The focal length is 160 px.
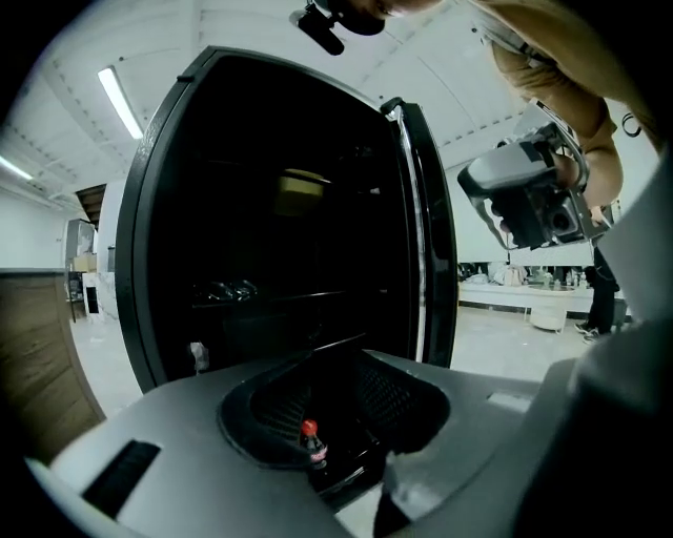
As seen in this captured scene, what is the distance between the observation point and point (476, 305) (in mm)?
1759

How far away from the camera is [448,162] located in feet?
7.22
